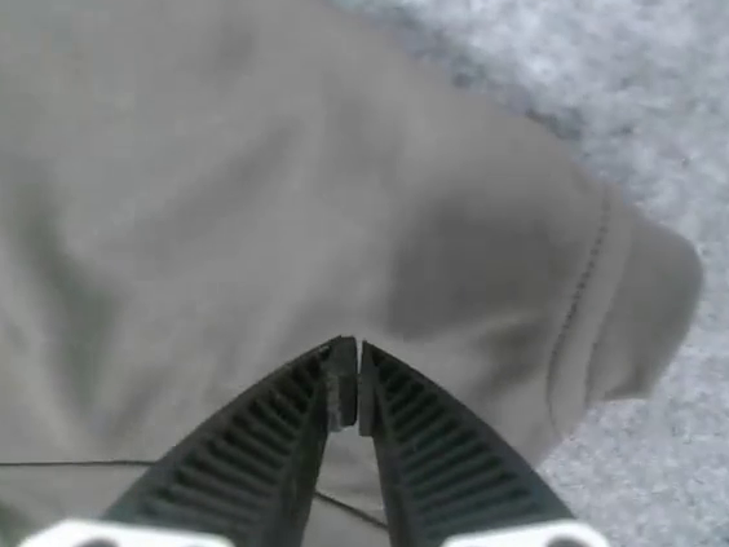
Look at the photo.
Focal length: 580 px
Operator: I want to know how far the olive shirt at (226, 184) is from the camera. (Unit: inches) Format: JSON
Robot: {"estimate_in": 5.7}
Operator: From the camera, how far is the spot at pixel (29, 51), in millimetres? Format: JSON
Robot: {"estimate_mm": 134}
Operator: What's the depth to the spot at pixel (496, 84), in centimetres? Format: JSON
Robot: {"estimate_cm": 13.3}
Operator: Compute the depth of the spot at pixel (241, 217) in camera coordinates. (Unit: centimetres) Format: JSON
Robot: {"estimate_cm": 14.8}
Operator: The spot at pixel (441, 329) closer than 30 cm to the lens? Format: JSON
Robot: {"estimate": true}
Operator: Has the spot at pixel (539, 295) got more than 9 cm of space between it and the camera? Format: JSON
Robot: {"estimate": true}
